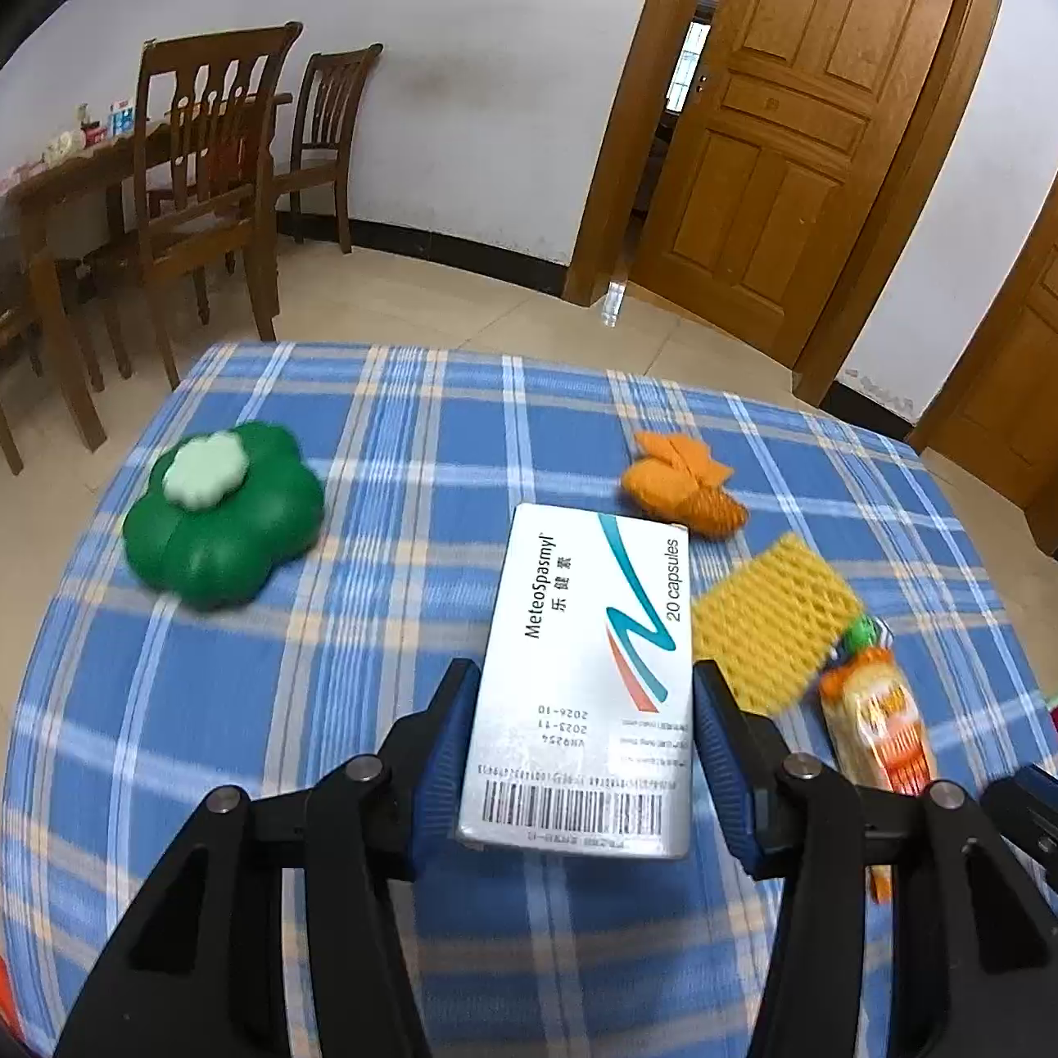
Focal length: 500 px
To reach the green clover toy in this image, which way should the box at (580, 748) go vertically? up
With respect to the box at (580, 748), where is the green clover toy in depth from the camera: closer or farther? farther
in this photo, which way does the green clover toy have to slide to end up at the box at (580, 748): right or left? right
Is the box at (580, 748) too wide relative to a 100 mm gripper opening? no
